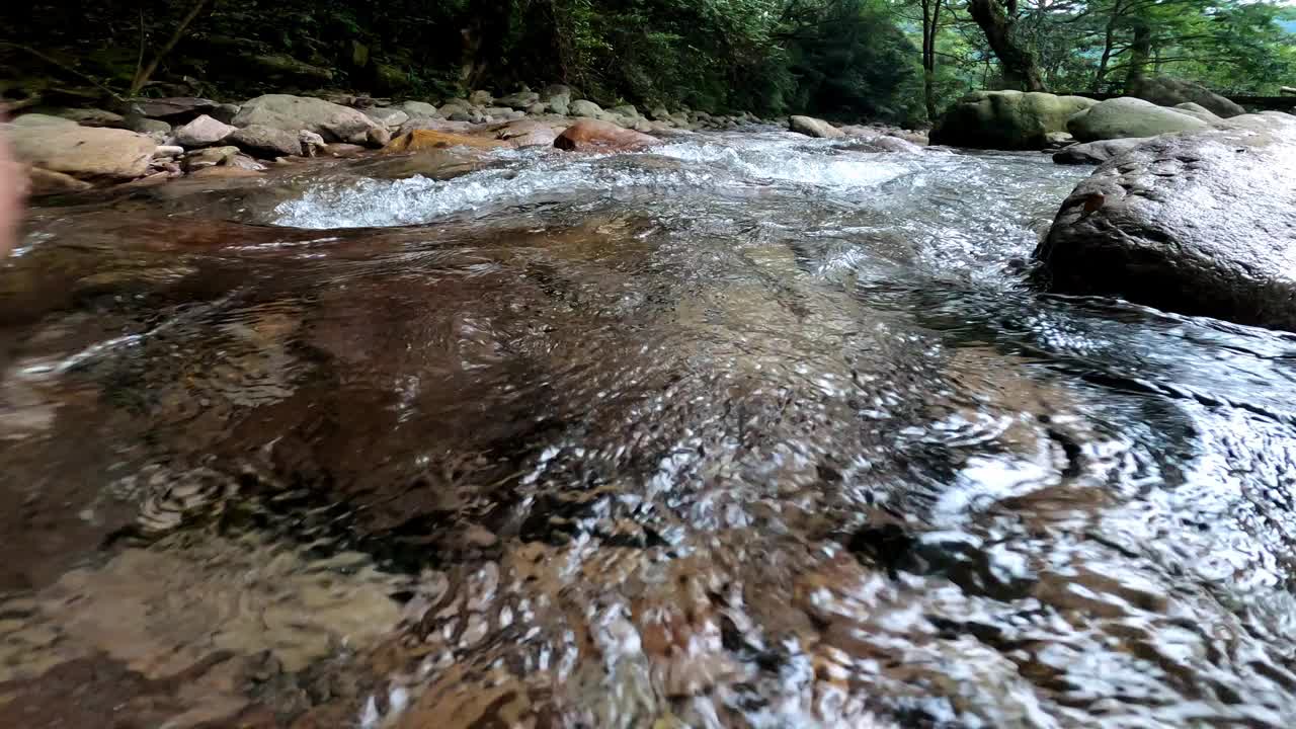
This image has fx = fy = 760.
[request] What's the depth of the brown boulder near (83,151) in this frame?
[reply] approx. 11.6ft
[request] What's the camera depth reading for the spot at (534,581)?
[reply] approx. 4.7ft
[request] If I'm looking through this camera, how far away is the spot at (439,626)?
[reply] approx. 4.5ft
[request] Give me the depth of the spot at (846,567).
[reply] approx. 4.8ft
[request] How far from the spot at (439,626) is the brown boulder near (83,151)?
[reply] approx. 11.3ft
[request] How far away does the spot at (1124,618) sit from the point where this was shot?
[reply] approx. 4.5ft
[request] Taking depth into account, what's the distance between the spot at (1124,618) and the spot at (846,567)?
[reply] approx. 1.6ft
